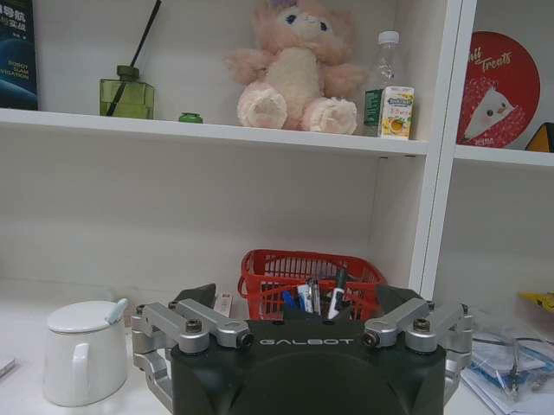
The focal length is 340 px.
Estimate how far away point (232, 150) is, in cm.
70.0
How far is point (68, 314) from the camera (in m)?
0.41
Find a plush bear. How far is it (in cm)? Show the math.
Pixel: (299, 77)
Edge pixels: (227, 59), (364, 69)
Size in the image = √((364 - 227)² + (69 - 59)²) = 137 px
Physical size ≈ 23.6 cm
Depth = focal length × physical size / size in the image = 340 × 23.6 / 137 = 58.6 cm
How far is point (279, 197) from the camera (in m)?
0.71
